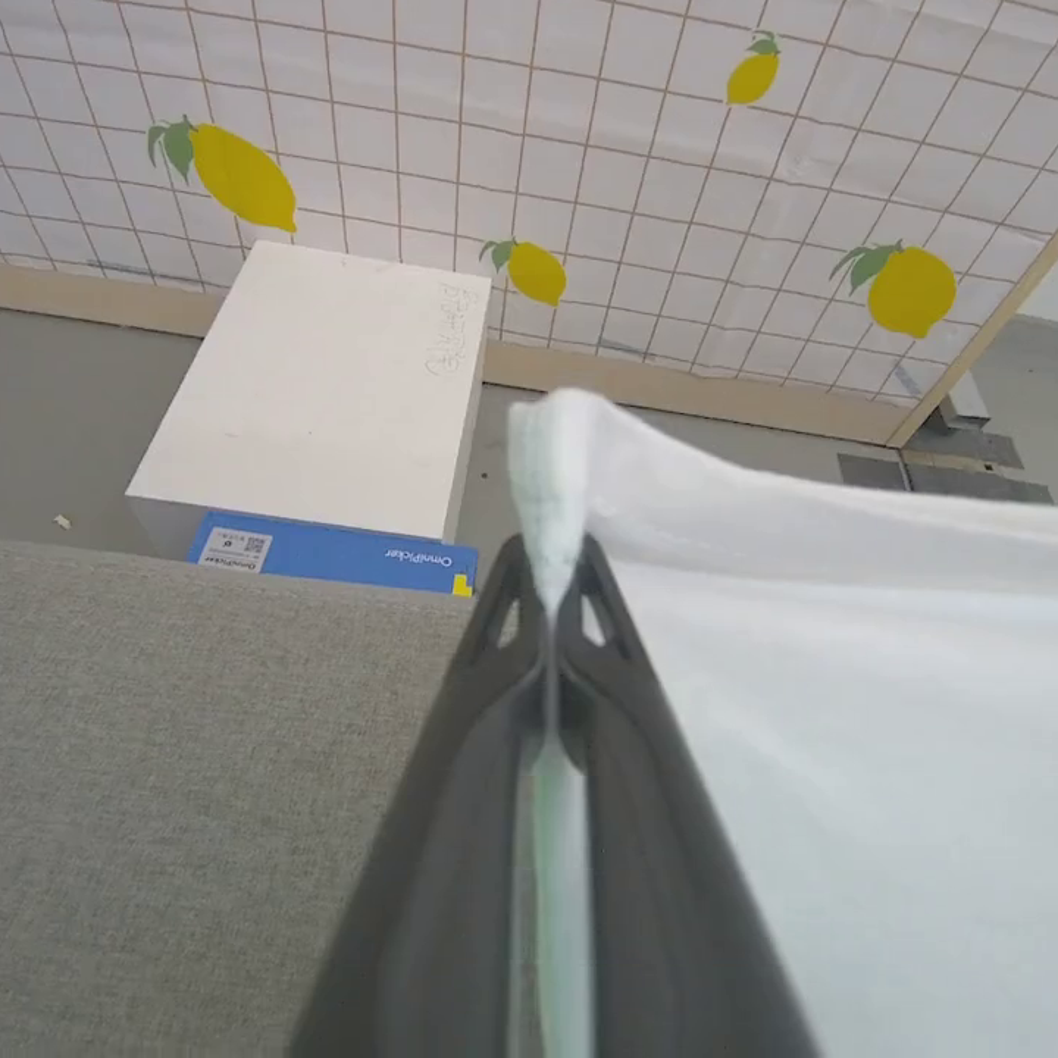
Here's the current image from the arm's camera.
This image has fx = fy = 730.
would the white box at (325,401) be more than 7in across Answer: Yes
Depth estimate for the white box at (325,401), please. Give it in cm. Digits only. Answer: 58
